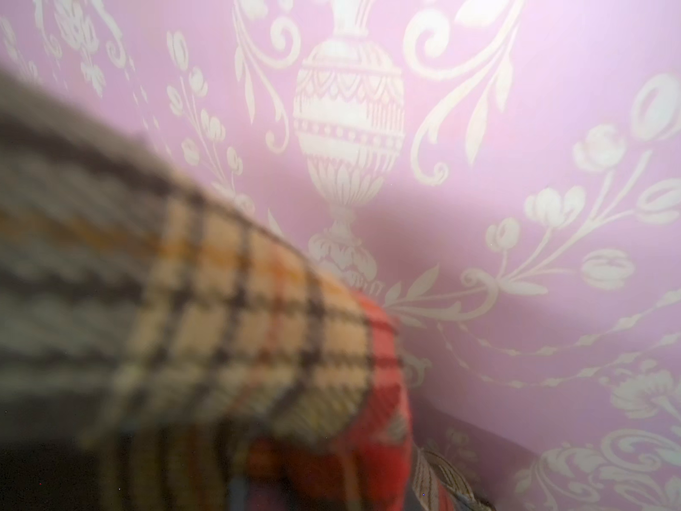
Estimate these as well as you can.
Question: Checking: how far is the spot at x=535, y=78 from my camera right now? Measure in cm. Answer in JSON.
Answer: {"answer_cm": 12.6}

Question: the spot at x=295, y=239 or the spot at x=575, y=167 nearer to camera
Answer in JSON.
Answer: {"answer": "spot at x=575, y=167"}

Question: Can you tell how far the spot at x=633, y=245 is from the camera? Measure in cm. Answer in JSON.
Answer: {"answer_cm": 13.6}

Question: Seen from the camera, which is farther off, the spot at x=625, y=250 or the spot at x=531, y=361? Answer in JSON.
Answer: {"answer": "spot at x=531, y=361"}

